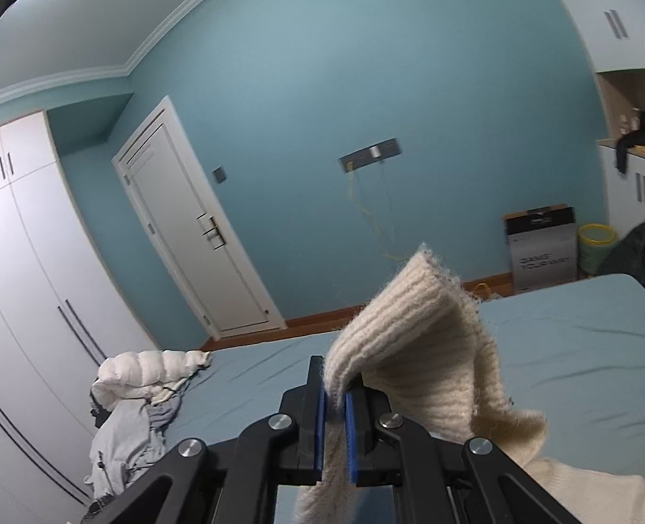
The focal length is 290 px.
The actual distance between pixel (452,231) and pixel (384,428) is close to 174.5 cm.
The actual distance between pixel (302,355) and pixel (458,270) is close to 140.3 cm.
The actual distance between pixel (467,278) and pixel (449,399) is close to 183.1 cm.
The photo places pixel (458,270) at a depth of 170.1 cm.
